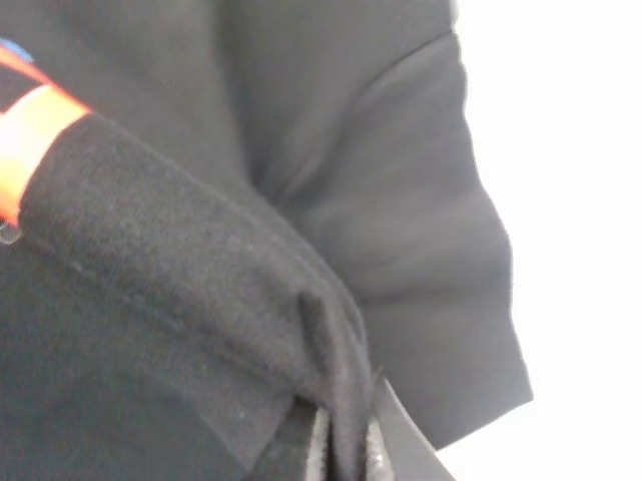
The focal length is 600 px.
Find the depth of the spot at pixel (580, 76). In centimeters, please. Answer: Roughly 29.1 cm.
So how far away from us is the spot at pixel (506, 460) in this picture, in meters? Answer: Roughly 0.279 m.
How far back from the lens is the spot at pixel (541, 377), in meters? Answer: Roughly 0.284 m.
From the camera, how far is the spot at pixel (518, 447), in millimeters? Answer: Roughly 279 mm.
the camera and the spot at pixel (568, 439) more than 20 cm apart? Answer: Yes.
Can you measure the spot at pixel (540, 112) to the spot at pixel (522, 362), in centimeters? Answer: Roughly 11.4 cm.
